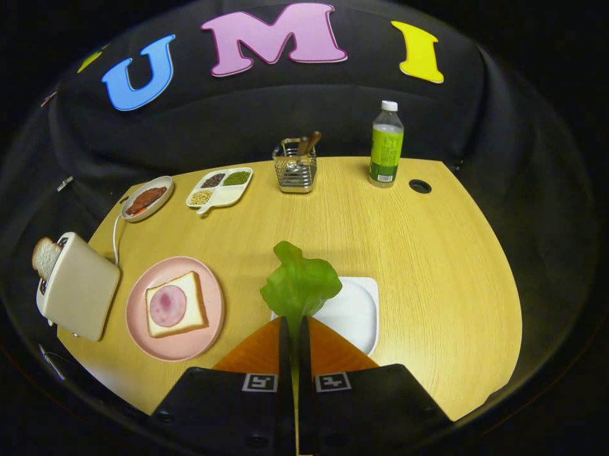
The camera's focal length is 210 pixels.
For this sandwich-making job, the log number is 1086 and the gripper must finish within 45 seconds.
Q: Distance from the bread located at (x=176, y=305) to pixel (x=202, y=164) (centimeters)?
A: ~57.9 cm
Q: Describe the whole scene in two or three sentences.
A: A gripper holds a green leaf over a white plate on a light wooden table. To the left are a toaster and a pink plate with a slice of bread topped by a round pink slice, while a divided dish, a wire basket and a bottle with a green label stand toward the back. Large colorful letters hang on the dark backdrop.
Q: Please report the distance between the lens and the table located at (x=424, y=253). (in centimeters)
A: ~31.1 cm
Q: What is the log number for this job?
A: Log number 1086
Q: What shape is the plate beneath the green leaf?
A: It is square with rounded corners.
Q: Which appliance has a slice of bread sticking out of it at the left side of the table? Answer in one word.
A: Toaster
